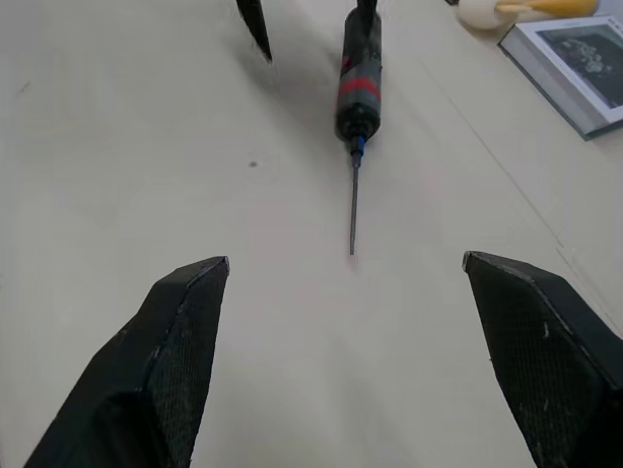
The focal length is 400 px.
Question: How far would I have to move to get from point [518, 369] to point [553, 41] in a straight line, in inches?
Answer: 21.6

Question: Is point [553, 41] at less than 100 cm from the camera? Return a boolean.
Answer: True

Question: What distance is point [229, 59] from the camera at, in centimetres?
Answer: 31.6

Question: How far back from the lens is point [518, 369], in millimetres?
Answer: 77

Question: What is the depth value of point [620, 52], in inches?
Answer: 20.7

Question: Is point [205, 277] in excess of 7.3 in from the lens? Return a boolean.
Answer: False

